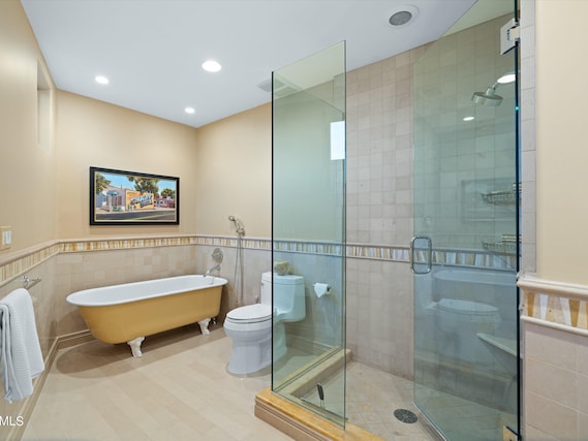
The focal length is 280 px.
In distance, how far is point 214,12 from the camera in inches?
73.1

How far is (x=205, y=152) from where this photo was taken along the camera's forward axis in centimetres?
401

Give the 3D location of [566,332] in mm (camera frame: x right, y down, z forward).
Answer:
(918, 378, 1008)

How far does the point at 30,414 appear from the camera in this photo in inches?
71.0

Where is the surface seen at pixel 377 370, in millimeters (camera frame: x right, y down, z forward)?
(714, 1293, 2485)

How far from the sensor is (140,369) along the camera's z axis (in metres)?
2.45

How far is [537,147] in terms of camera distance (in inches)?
41.8

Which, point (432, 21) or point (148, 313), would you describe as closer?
point (432, 21)

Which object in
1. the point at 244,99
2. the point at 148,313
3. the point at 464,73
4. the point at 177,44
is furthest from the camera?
the point at 244,99

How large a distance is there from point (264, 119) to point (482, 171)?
239 cm

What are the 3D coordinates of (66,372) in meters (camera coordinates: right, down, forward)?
(-1.97, 1.31, 2.35)

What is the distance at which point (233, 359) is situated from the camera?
8.04 feet

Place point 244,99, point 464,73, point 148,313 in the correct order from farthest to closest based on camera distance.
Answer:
point 244,99
point 148,313
point 464,73

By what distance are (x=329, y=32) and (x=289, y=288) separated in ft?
6.28

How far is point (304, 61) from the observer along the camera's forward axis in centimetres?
195

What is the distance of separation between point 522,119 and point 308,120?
121cm

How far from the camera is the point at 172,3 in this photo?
1768mm

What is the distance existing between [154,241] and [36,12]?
8.04 ft

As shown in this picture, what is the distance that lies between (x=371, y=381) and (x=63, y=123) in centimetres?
389

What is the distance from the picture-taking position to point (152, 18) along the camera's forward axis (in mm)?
1882

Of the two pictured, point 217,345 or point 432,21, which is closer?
point 432,21

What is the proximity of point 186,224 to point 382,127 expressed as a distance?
9.50ft
